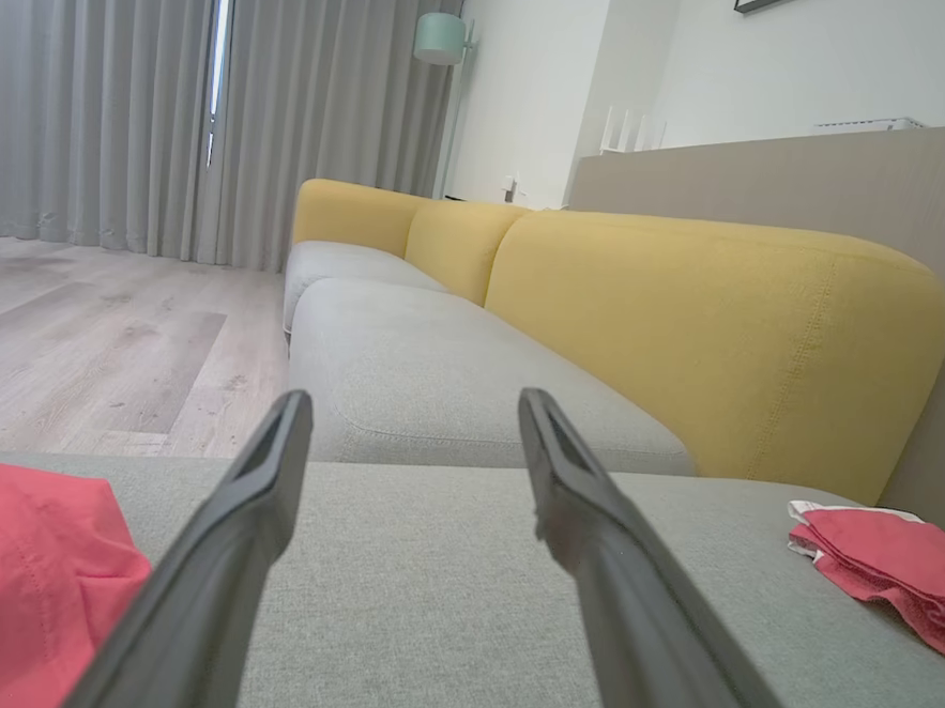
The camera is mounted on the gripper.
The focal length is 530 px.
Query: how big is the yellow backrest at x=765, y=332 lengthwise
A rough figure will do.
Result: about 107cm
